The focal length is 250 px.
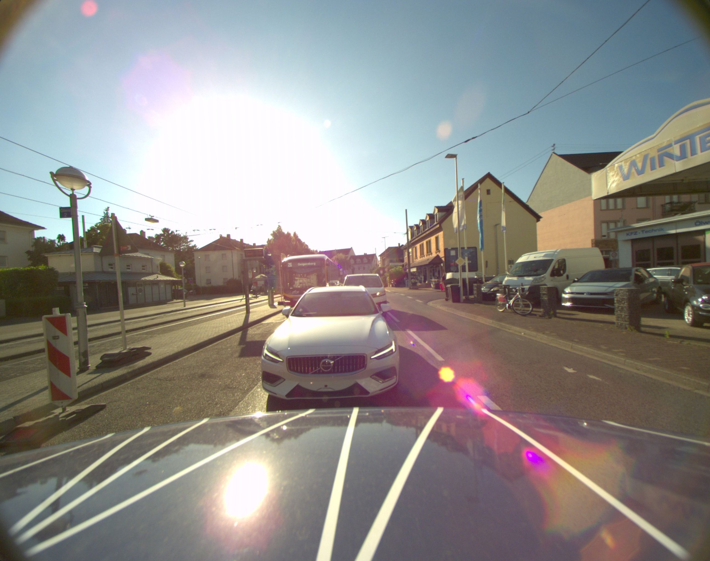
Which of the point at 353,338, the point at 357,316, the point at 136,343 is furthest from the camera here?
the point at 136,343

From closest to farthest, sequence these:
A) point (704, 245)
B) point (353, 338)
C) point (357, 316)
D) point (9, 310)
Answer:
1. point (353, 338)
2. point (357, 316)
3. point (704, 245)
4. point (9, 310)

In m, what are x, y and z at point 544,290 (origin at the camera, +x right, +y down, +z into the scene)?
(6.25, 0.25, 8.30)

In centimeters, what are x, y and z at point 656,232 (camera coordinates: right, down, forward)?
(1779, -301, 1475)

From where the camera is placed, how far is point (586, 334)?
647 cm

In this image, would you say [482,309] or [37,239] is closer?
[482,309]

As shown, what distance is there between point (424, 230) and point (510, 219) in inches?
437

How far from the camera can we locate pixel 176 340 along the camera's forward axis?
7.62 meters

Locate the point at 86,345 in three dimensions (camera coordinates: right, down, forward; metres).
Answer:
(-8.68, 1.98, 8.03)

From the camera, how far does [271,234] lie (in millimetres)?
56884

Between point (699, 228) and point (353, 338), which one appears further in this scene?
point (699, 228)

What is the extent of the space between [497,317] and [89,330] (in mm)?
18000

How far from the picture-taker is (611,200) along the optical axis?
7399 millimetres

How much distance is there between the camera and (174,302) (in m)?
29.2

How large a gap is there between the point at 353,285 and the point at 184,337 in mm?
6856

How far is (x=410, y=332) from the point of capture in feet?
25.5

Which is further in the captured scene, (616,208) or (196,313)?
(616,208)

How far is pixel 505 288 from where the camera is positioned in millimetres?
10463

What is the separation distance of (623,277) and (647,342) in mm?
6521

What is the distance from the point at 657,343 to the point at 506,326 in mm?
3060

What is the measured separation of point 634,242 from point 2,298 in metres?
44.8

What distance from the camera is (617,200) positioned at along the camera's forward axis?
24.4 ft

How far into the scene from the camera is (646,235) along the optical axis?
601 inches
